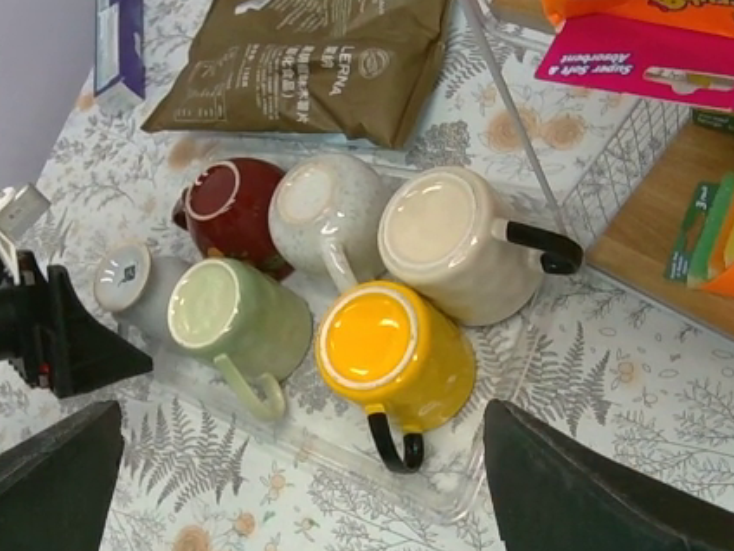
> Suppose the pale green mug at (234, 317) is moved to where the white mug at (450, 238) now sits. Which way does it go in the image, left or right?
right
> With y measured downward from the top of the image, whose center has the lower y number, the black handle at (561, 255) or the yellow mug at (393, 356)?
the black handle
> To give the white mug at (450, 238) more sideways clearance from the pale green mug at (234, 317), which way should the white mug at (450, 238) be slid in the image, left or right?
right
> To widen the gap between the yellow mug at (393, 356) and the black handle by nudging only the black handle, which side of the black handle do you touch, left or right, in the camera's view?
left
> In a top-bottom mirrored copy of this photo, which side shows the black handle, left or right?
right
